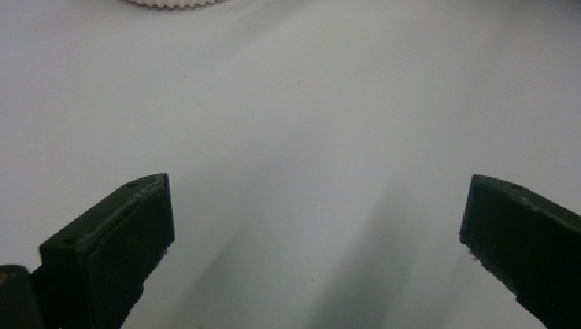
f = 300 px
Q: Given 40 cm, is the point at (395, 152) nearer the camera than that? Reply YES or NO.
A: YES.
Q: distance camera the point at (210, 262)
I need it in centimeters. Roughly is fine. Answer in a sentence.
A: The distance from the camera to the point at (210, 262) is 12 cm.
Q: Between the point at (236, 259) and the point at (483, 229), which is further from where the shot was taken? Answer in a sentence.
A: Ranking the point at (483, 229) and the point at (236, 259) by depth, the farther comes out as the point at (236, 259).
